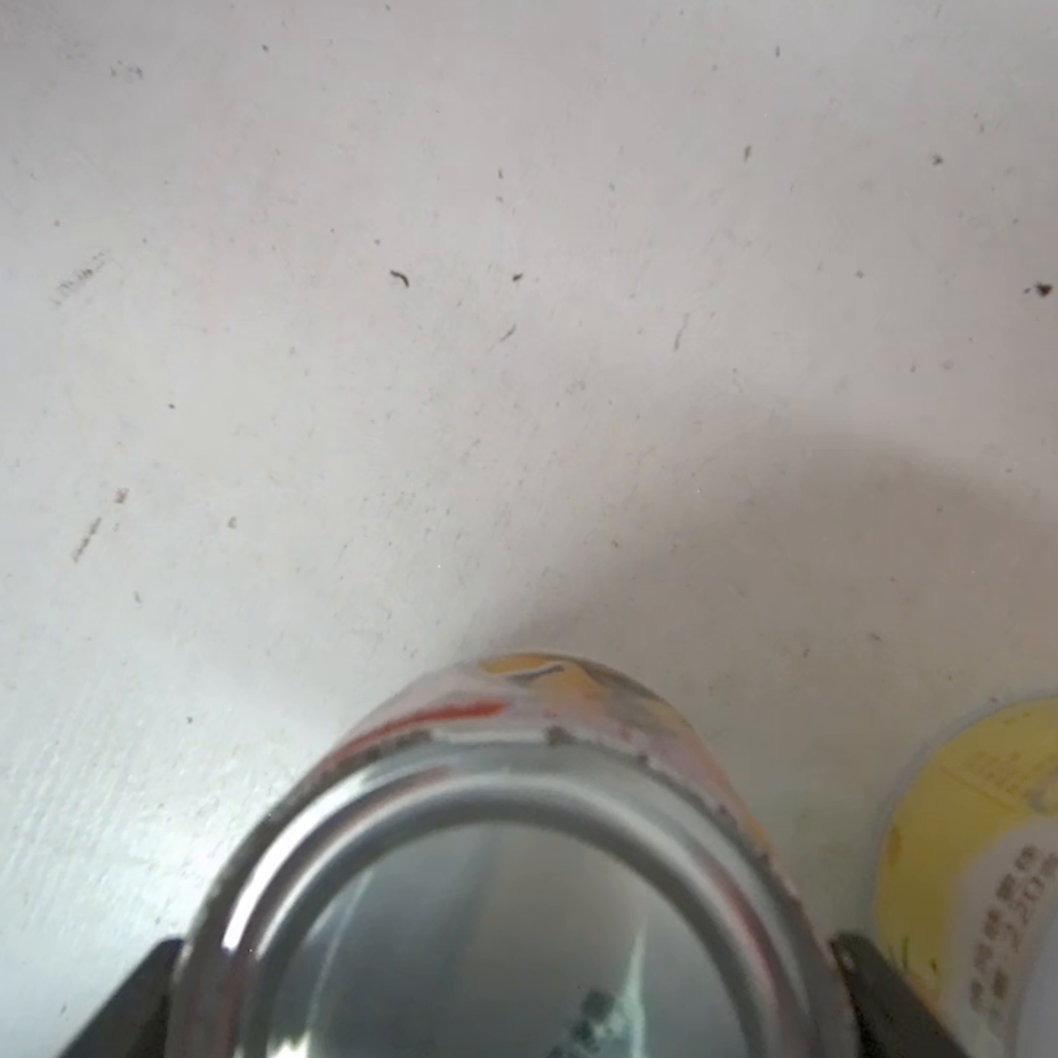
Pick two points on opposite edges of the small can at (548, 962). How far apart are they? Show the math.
Actual span ≈ 5.8 cm
Edges: (180, 962), (831, 962)
Span in the image = 831 - 180 = 651 px
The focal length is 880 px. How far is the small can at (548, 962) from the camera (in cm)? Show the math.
Distance from the camera = focal length · actual span / span in the image = 880 · 5.8 / 651 = 7.8 cm
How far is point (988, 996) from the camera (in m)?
0.106
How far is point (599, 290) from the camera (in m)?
0.176
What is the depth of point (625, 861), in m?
0.078
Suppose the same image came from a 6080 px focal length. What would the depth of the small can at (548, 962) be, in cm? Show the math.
Distance from the camera = focal length · actual span / span in the image = 6080 · 5.8 / 651 = 54.2 cm
